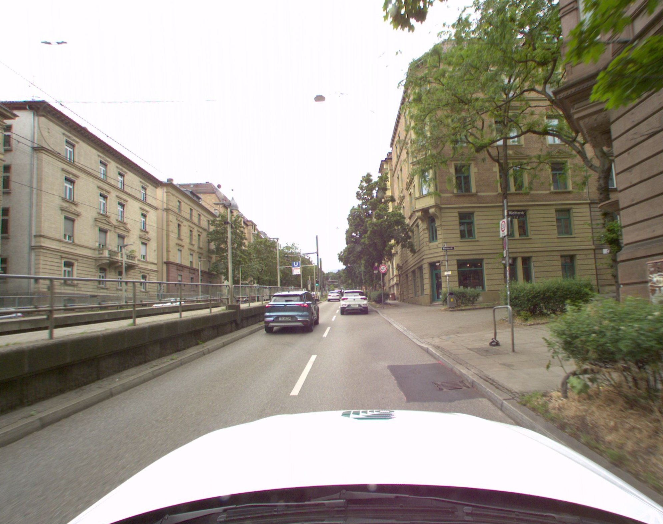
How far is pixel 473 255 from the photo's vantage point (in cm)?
2205

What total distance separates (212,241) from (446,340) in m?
50.2

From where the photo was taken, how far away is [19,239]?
27030 millimetres

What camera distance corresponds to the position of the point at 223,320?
35.3ft

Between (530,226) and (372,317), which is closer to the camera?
(372,317)

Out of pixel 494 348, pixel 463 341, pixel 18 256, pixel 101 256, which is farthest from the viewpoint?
pixel 101 256

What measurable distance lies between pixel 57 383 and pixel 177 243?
44.7 meters

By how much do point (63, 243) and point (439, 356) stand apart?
1288 inches

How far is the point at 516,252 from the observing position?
21.9 metres

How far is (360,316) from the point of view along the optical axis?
18.7 meters

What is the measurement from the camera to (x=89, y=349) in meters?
5.38

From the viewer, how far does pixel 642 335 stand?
7.42 feet

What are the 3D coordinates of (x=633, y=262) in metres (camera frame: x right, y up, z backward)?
(5.92, 0.01, -5.78)

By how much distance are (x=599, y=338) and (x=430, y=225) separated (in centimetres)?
2175

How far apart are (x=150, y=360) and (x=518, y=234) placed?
2323 cm

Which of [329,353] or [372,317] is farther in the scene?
[372,317]

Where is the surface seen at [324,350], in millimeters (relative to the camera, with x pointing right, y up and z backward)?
(-144, -2249, -8183)

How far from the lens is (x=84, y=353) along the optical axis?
525 centimetres

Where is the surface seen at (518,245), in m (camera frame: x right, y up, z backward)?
(13.40, 1.15, -21.93)

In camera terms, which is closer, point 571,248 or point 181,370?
point 181,370

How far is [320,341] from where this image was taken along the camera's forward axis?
9.74 meters

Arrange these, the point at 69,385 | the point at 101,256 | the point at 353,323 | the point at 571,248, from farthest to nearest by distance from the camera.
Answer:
the point at 101,256, the point at 571,248, the point at 353,323, the point at 69,385

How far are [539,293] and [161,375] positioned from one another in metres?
10.6
